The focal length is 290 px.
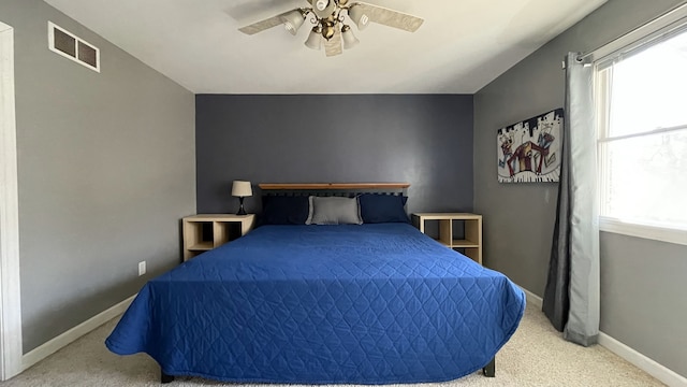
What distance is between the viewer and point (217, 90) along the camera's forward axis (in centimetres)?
360

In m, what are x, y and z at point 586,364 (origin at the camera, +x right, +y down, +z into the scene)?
(1.44, 1.01, 1.72)

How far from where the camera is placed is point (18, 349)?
5.49 feet

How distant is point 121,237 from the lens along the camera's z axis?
8.16 feet

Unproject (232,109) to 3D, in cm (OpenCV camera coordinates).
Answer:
(-142, -108, 372)

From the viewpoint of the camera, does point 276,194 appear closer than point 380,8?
No

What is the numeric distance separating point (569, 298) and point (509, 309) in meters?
0.86

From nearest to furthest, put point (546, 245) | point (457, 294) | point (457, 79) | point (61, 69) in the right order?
point (457, 294) → point (61, 69) → point (546, 245) → point (457, 79)

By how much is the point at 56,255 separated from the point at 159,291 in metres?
1.03

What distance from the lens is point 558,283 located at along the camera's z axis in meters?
2.04

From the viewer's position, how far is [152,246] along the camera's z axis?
289 cm

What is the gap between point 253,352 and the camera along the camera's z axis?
59.8 inches

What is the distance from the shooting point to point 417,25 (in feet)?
5.73

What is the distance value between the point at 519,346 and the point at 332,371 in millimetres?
1285

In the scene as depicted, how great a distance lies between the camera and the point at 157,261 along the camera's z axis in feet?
9.74

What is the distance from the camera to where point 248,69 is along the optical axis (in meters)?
2.91

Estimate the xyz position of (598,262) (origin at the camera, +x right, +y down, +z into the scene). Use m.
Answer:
(1.66, 0.45, 1.89)

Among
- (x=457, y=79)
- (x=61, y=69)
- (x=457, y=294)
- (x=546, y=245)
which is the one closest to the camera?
(x=457, y=294)

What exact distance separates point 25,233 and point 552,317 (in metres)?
3.54

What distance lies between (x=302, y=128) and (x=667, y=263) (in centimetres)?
337

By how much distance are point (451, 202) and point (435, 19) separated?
2.33 meters

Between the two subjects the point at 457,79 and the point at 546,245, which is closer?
the point at 546,245
